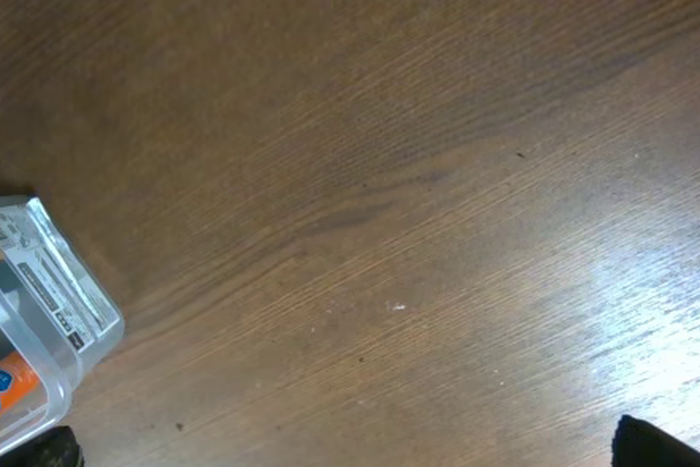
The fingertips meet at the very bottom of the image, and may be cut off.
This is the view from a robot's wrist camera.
Query: Estimate the straight-line distance from the gripper tips to the container @ x=2, y=244. (Unit: centimeters) Round it. Reply in plain English.
Result: 24 cm from the fingertips.
